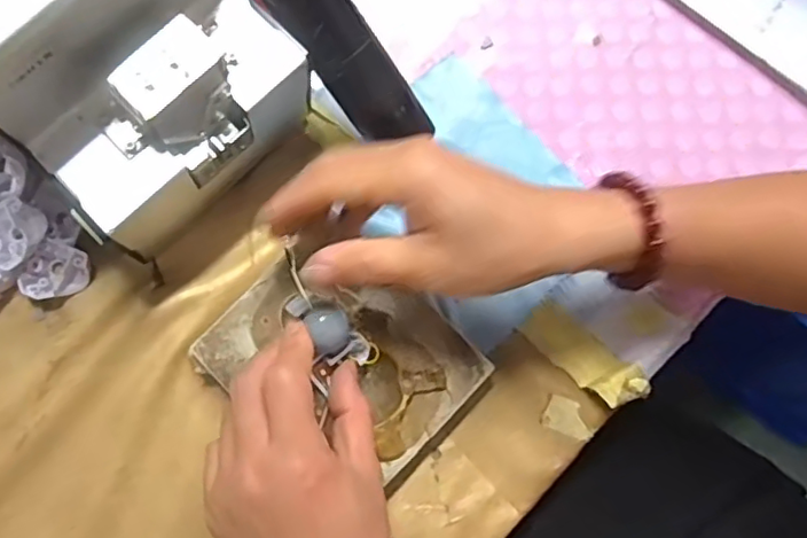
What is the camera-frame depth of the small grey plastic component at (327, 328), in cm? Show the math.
Edge pixels: (315, 305), (334, 357)
Actual span across the line of sight: about 2.6 cm
Span in pixels = sqrt((334 - 315)^2 + (357 - 305)^2) = 55 px
Focal length: about 670 px
Depth = focal length * actual span / span in pixels = 670 * 2.6 / 55 = 31.7 cm
